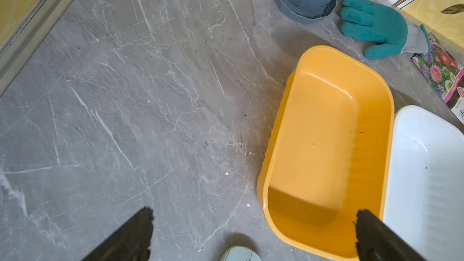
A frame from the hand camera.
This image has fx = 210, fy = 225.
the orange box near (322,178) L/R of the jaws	right
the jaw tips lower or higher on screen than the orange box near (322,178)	lower
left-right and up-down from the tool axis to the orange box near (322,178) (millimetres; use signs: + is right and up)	(110, -151)
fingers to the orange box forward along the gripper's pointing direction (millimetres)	174
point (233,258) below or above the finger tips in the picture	below
